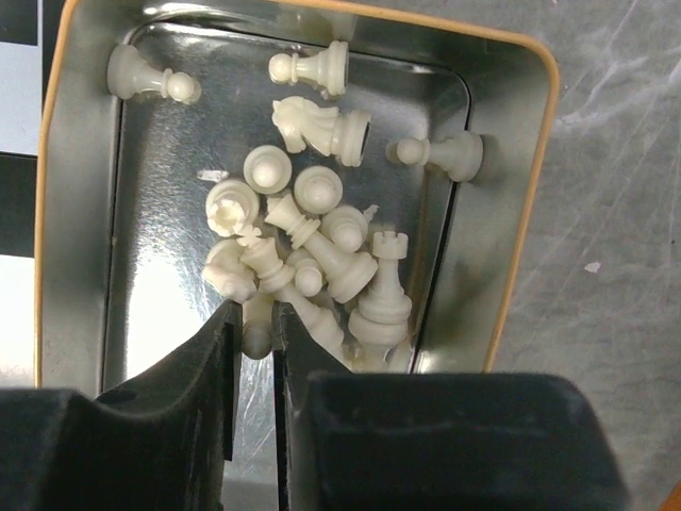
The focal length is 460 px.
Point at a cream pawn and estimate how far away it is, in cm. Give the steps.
Location: (253, 333)
Edge pixels: (258, 294), (258, 359)
Size in pixels = 359 − 294 = 65 px
True size ≈ 2.1 cm
Distance from the camera = focal length × true size / size in pixels = 460 × 2.1 / 65 = 14.9 cm
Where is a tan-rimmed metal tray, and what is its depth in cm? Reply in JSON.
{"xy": [67, 213], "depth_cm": 12.8}
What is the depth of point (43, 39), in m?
0.135
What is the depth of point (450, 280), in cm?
15.9
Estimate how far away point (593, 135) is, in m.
0.159
